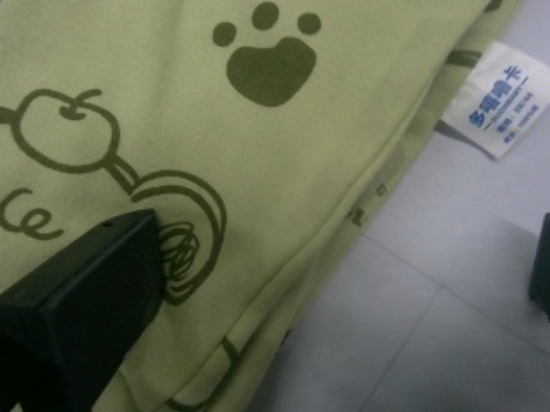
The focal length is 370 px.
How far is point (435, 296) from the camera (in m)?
0.101
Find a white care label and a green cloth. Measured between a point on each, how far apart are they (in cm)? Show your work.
White care label: at (513, 86), depth ≈ 10.0 cm
Green cloth: at (234, 115), depth ≈ 8.9 cm
Offset across the image ≈ 7.3 cm
Depth offset = 10.0 - 8.9 = 1.1 cm
Distance = sqrt(offset across the image^2 + depth offset^2) = sqrt(7.3^2 + 1.1^2) = 7.4 cm
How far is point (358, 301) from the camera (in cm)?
10.3
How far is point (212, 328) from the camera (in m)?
0.078
